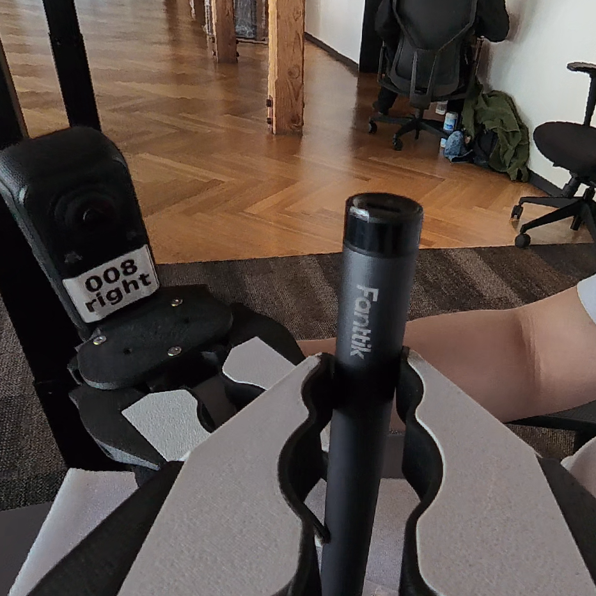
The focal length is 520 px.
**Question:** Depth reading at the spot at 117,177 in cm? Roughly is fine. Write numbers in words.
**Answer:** Twenty-three centimetres

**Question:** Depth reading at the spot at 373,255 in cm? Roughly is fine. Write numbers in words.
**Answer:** Eleven centimetres

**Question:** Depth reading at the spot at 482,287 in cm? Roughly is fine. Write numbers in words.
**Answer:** Two hundred eight centimetres

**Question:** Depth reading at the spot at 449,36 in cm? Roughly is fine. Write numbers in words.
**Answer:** Three hundred twenty-eight centimetres

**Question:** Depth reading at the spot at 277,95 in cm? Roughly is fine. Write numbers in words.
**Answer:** Three hundred sixty centimetres

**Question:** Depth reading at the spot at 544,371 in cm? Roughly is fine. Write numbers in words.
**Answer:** Thirty-eight centimetres

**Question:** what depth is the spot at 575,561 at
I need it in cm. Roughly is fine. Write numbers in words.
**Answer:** Six centimetres

